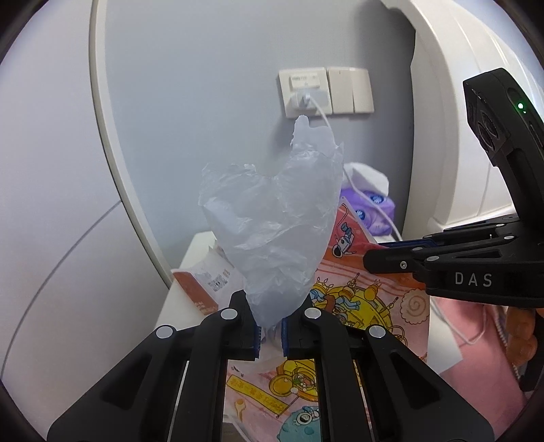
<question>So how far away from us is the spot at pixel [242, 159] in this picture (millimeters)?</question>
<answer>353 mm</answer>
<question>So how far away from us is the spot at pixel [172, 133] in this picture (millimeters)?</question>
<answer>323 mm</answer>
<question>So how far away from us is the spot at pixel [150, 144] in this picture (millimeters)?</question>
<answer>327 mm</answer>
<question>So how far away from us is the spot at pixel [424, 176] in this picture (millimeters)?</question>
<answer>305 mm</answer>
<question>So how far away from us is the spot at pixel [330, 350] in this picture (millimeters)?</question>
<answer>58 mm</answer>
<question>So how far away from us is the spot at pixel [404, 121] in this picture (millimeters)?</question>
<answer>303 mm</answer>
